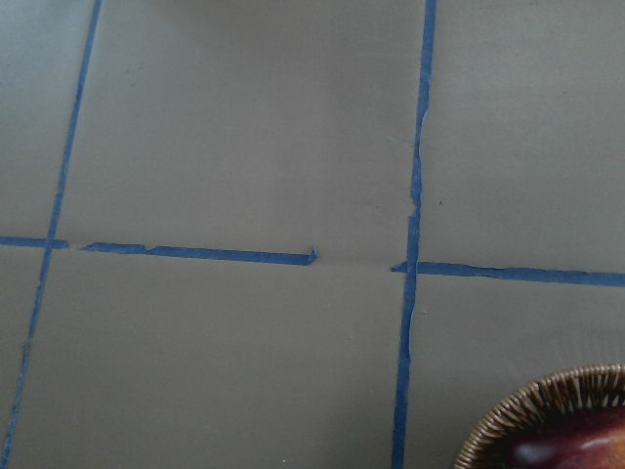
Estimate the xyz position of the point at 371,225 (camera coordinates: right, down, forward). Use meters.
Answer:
(0.052, -0.007, 0.408)

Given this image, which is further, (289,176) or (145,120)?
(145,120)

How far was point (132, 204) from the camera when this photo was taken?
0.484 meters

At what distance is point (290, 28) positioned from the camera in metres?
0.472

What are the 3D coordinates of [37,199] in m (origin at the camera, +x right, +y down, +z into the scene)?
(-0.320, -0.038, 0.522)

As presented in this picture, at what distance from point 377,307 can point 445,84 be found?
8.36 inches

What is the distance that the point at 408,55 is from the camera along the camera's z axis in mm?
430

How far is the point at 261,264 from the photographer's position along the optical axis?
1.411 feet

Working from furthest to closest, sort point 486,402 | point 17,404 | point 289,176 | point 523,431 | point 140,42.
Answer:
1. point 140,42
2. point 17,404
3. point 289,176
4. point 486,402
5. point 523,431

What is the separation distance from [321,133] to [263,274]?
147 millimetres

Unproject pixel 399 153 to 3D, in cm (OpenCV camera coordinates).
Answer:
(7.9, -7.2, 41.3)

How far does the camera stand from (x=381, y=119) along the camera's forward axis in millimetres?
424

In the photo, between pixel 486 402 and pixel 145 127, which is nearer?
pixel 486 402

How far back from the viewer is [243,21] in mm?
490

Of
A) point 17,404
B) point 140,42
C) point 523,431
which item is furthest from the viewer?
point 140,42

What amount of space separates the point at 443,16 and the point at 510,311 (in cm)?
27.8

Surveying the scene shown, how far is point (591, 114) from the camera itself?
37.4 cm

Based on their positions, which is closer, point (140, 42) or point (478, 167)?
point (478, 167)

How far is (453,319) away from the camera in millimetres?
373

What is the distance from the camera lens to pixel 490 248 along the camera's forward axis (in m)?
0.376

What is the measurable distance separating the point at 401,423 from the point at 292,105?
311 millimetres

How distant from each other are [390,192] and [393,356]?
0.468 ft

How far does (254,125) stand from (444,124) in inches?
7.36
